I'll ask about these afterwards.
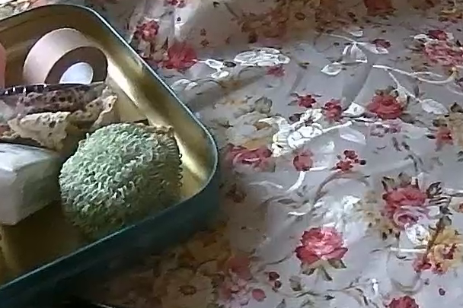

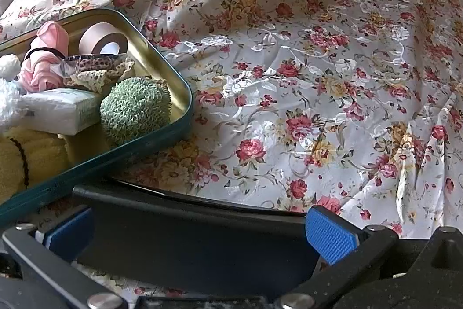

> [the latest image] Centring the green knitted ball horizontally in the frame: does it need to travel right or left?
right
